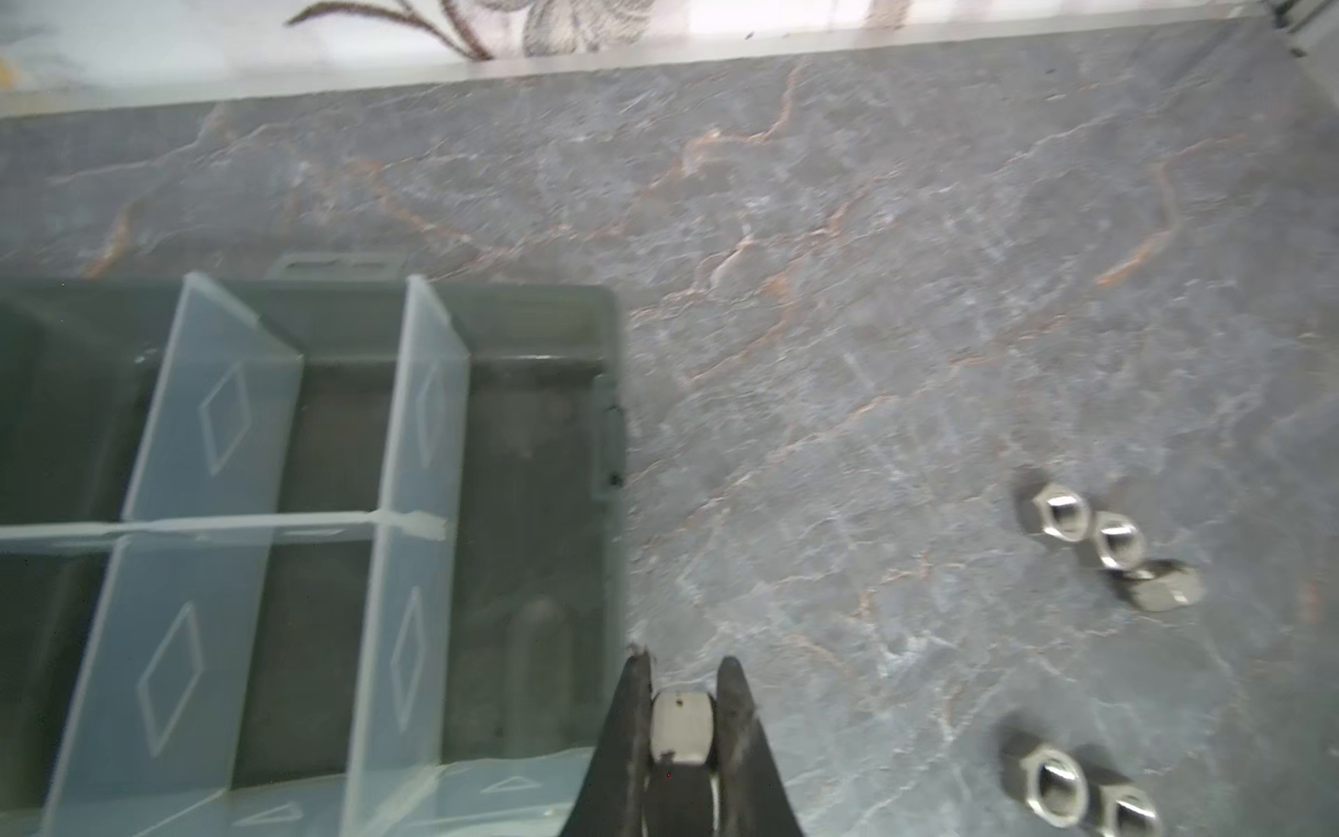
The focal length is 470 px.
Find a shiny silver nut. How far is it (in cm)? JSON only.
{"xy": [1057, 510], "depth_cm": 20.9}
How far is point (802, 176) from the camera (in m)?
0.250
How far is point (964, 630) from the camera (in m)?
0.193
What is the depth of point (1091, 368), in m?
0.239
